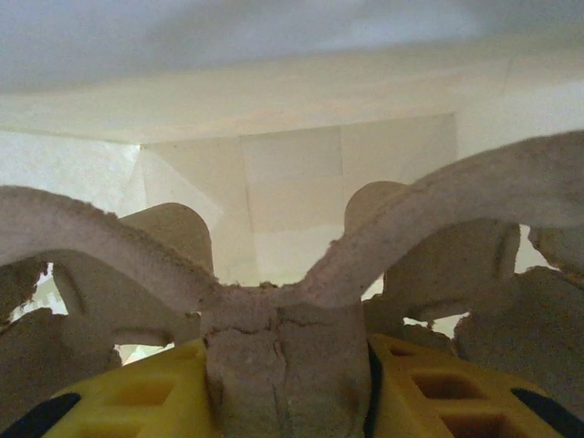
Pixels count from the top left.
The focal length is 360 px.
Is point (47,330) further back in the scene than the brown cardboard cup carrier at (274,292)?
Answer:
Yes
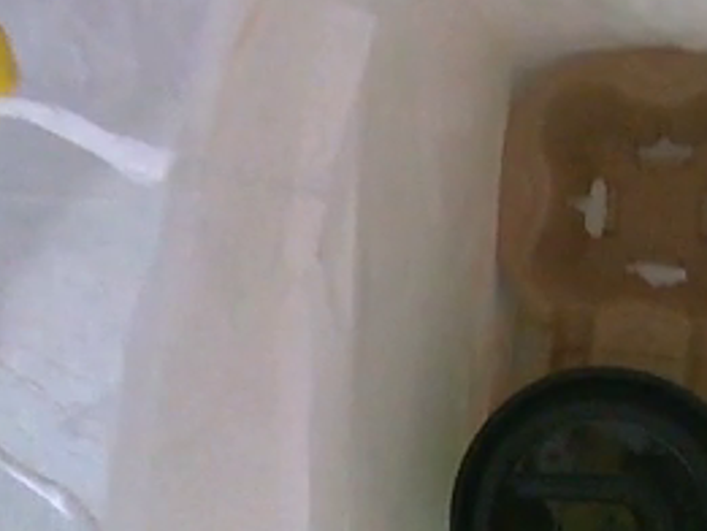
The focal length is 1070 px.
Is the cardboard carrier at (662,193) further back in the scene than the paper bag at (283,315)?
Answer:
Yes
